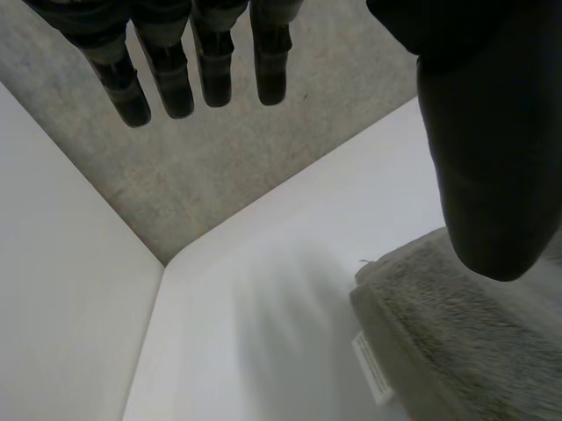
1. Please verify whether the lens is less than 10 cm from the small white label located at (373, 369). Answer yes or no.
no
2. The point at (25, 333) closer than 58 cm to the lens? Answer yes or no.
yes
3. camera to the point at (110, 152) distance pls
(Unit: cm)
52.8
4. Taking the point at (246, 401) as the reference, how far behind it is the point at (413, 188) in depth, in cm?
11.2
